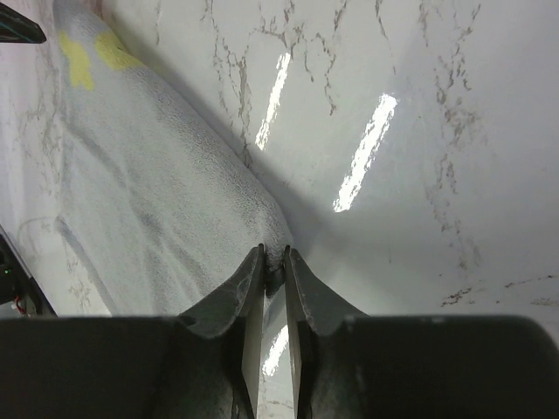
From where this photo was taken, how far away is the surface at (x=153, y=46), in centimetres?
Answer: About 20.4 cm.
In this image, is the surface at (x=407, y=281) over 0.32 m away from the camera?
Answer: No.
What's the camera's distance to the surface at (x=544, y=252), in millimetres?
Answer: About 103 mm.
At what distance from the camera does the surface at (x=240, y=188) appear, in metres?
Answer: About 0.172 m.
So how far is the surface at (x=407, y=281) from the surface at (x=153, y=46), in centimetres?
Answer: About 19.2 cm.
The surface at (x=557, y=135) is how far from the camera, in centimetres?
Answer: About 9.5 cm.
